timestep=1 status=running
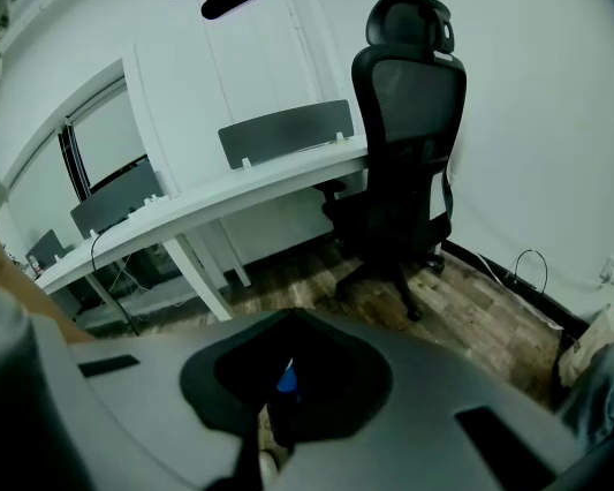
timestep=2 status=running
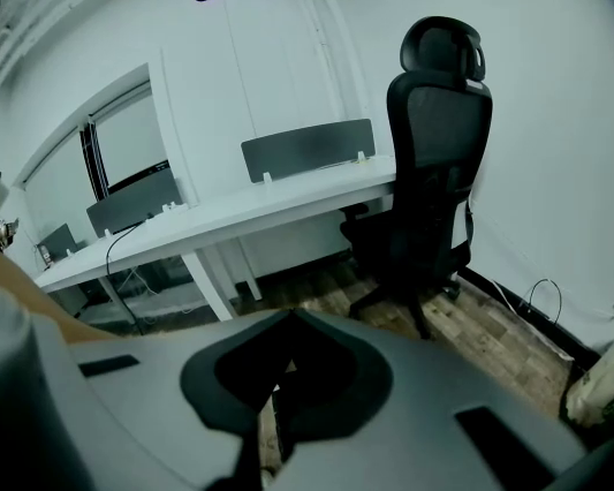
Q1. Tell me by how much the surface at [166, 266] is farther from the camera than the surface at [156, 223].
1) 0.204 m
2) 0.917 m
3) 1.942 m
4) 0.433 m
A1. 2)

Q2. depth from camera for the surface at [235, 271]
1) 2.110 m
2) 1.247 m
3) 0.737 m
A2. 2)

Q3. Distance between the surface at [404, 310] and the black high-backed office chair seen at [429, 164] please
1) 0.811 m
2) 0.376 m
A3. 1)

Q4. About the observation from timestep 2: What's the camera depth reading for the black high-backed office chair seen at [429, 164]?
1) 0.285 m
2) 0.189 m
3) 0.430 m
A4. 3)

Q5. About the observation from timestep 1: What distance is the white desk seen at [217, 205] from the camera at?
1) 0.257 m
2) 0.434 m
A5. 2)

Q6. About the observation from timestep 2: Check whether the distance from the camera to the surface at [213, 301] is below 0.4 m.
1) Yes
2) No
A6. 2)

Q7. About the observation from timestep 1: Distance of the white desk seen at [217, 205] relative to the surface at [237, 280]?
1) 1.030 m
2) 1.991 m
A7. 1)

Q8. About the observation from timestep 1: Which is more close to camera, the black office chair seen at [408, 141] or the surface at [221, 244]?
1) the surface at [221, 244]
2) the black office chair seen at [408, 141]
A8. 2)

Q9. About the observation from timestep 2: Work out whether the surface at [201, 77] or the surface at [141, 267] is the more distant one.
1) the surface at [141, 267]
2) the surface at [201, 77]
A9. 1)

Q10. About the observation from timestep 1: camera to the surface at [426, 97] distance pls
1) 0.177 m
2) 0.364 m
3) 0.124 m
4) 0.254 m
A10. 2)

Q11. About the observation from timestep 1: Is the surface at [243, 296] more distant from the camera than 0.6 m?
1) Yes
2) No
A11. 1)

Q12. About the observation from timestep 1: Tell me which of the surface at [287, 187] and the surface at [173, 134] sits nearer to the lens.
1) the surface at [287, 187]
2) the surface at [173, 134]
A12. 1)

